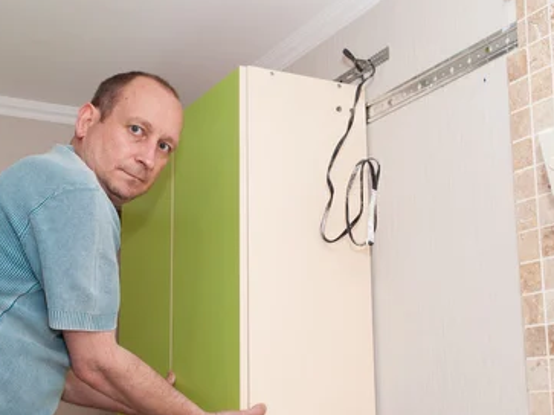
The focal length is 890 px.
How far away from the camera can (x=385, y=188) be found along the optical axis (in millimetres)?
2427

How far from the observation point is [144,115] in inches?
87.3

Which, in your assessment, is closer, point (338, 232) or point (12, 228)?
point (12, 228)

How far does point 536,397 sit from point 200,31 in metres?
1.65

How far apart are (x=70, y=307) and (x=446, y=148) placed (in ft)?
3.42

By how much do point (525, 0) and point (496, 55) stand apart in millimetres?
137

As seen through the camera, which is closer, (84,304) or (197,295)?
(84,304)

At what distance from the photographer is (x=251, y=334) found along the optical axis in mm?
2199

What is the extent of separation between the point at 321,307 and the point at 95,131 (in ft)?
2.41

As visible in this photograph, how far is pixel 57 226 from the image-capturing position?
167cm

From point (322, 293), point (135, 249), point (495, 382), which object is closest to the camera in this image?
point (495, 382)

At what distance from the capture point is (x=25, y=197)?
1.70 meters

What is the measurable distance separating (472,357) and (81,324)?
0.91 m

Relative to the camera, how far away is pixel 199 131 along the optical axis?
2.58m

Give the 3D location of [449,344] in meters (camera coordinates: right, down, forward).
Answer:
(0.41, 0.33, 2.13)

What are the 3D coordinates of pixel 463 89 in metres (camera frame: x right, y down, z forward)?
(0.45, -0.29, 2.19)

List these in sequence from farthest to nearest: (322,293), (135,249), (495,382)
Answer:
(135,249)
(322,293)
(495,382)

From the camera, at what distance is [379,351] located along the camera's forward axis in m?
2.36

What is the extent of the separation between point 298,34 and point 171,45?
44 cm

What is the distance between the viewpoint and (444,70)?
226 cm

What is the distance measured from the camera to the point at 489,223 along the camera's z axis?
2050 millimetres

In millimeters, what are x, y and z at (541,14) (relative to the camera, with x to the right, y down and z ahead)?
(574, -419, 1982)

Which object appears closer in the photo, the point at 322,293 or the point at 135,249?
the point at 322,293
